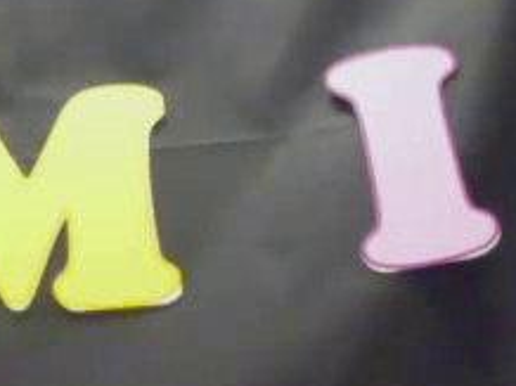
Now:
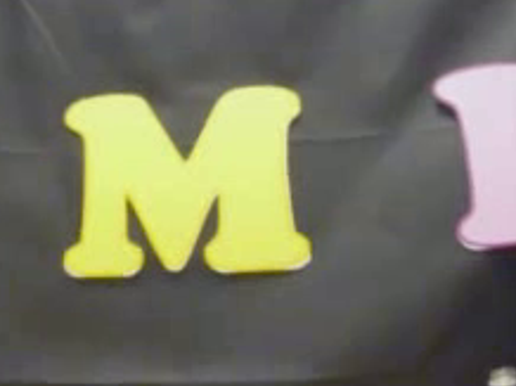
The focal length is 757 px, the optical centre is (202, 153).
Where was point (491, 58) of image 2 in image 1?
[393, 41]
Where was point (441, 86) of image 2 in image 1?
[334, 76]
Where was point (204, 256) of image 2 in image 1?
[54, 291]
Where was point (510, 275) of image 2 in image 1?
[428, 301]
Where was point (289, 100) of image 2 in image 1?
[151, 100]
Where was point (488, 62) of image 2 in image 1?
[391, 46]
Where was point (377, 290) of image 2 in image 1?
[266, 325]
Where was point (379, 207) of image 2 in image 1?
[264, 225]
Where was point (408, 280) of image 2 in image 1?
[303, 312]
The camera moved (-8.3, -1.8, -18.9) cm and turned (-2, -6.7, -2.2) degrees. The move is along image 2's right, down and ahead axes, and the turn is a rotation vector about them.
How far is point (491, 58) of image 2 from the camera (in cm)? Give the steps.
In image 1: (393, 41)
Lens distortion: too large to triangulate
Depth ≈ 107.3 cm
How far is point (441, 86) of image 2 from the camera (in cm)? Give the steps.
In image 1: (334, 76)
Lens distortion: too large to triangulate
Depth ≈ 107.0 cm
